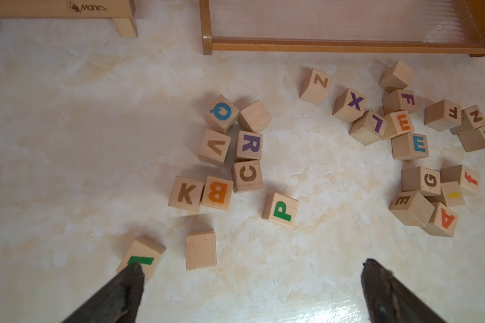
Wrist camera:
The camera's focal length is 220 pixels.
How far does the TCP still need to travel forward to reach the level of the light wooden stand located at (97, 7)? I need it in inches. about 8.3 in
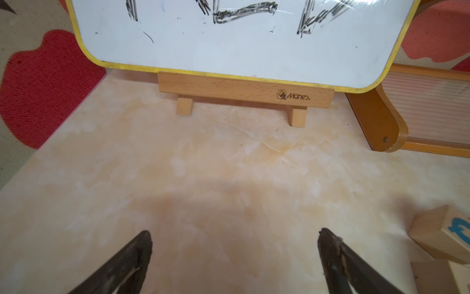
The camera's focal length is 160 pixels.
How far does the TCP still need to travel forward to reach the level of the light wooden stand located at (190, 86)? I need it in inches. about 4.9 in
